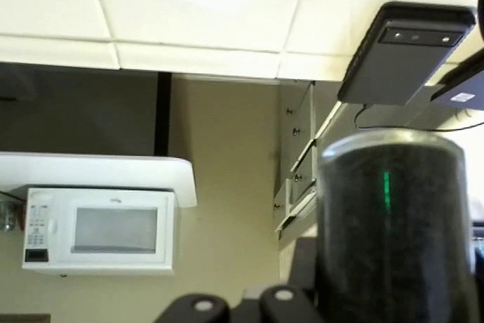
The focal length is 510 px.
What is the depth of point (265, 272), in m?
2.245
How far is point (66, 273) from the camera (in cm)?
205.9
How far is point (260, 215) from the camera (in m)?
2.274
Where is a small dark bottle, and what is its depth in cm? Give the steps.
Pixel: (397, 244)
Edges: (317, 251), (473, 249)
Apparent size = √((473 - 317)² + (251 - 249)²) = 156 px
True size ≈ 4.2 cm
Distance = focal length × true size / apparent size = 510 × 4.2 / 156 = 13.7 cm
